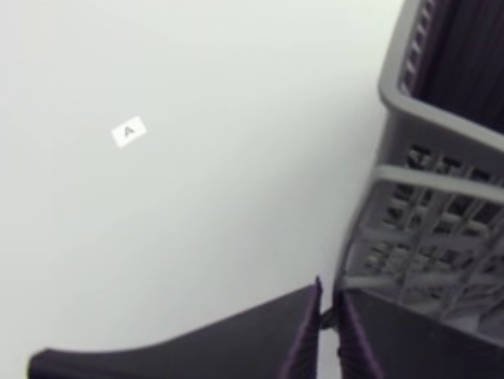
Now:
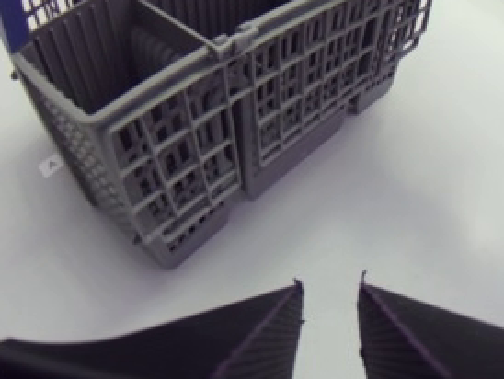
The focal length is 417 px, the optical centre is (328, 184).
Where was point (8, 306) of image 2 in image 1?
[62, 304]
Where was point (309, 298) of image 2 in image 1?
hidden
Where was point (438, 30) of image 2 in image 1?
out of view
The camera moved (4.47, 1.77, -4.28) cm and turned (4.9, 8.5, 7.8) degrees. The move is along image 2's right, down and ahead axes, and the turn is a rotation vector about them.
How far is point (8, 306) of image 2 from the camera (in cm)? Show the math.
Match in image 1: (62, 304)
Lens distortion: too large to triangulate
Estimated depth: about 17.7 cm
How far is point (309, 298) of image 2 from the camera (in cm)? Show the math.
Match in image 1: hidden, so can't triangulate
Estimated depth: about 20.9 cm
